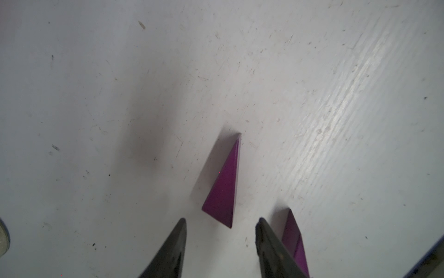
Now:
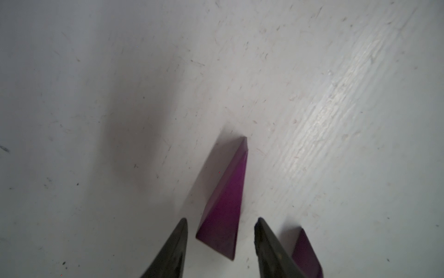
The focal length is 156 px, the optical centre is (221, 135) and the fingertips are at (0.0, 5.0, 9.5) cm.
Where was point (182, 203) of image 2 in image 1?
[191, 189]
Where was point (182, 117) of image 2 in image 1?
[191, 119]
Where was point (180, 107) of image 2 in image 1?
[190, 111]
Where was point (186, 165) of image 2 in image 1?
[194, 157]
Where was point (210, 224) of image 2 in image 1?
[212, 199]
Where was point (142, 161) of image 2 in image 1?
[160, 155]
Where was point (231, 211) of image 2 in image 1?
[228, 187]
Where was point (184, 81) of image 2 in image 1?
[193, 92]
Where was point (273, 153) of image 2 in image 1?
[263, 145]
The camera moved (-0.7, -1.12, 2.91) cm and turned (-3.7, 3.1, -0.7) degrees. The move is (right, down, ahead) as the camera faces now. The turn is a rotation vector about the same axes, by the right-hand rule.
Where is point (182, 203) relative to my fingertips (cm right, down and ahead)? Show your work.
In image 1: (191, 189)
Lens distortion: small
Without the rotation = (191, 189) rotated by (3.7, -3.1, 0.7) degrees = (182, 178)
Disparity in y = 178 - 203 = -25 px
Pixels from centre = 178 - 135 = 43 px
Depth = (focal length × move down - pixels from centre × move ahead) / disparity = (156 × (-1.12) - 43 × 2.91) / (-25) = (-174.72 - 125.13) / (-25) = -299.85 / (-25) = 12.0 cm
Right of the camera ≈ -3.0 cm
Down from the camera ≈ 4.8 cm
From the fingertips = (right, down, depth) - fingertips = (-3.0, 4.8, 12.0) - (0.0, 5.0, 9.5) = (-3.0, -0.2, 2.5) cm
Between the fingers? no
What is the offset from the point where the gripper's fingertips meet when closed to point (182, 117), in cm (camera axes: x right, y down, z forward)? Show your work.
In image 1: (191, 119)
Lens distortion: small
Without the rotation = (191, 119) rotated by (3.7, -3.1, 0.7) degrees = (182, 108)
Disparity in y = 108 - 117 = -9 px, too small to triangulate
Depth by eye ≈ 10.8 cm
Right of the camera = (x - centre x) × depth / focal length = (182 - 221) × 10.8 / 156 = -2.7 cm
Down from the camera = (y - centre y) × depth / focal length = (117 - 135) × 10.8 / 156 = -1.2 cm
From the fingertips = (right, down, depth) - fingertips = (-2.7, -1.2, 10.8) - (0.0, 5.0, 9.5) = (-2.7, -6.2, 1.3) cm
Between the fingers? no
